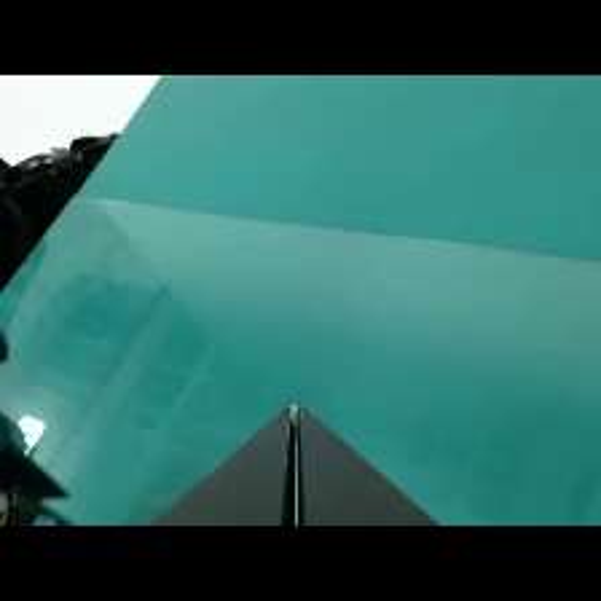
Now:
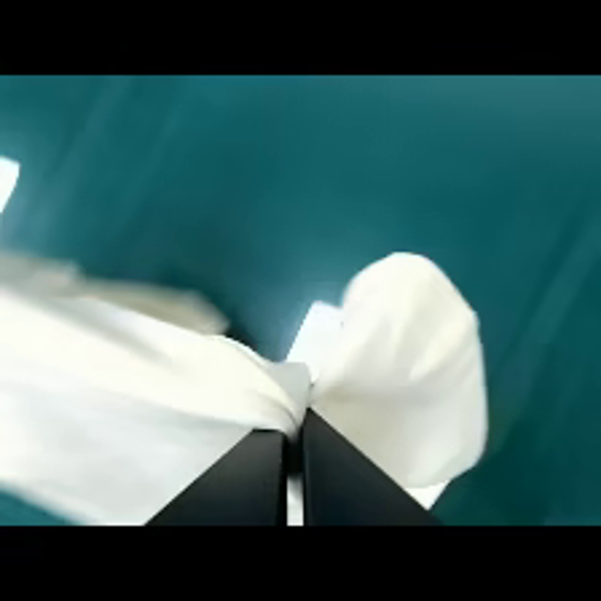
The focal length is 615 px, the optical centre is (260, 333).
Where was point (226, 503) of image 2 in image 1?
on the gripper
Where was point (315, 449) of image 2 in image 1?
on the gripper
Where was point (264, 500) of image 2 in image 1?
on the gripper
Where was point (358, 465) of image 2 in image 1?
on the gripper
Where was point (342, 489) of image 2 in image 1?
on the gripper
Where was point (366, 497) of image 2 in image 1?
on the gripper
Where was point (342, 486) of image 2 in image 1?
on the gripper
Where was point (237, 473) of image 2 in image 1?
on the gripper
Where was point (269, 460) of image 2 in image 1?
on the gripper
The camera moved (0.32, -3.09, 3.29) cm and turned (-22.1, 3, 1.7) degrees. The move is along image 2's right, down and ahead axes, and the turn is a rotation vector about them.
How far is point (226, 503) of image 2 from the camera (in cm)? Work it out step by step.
In image 1: it moves with the camera, so can't triangulate
Depth by eye ≈ 11.0 cm
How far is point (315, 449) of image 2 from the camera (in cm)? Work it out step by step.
In image 1: it moves with the camera, so can't triangulate
Depth by eye ≈ 13.9 cm
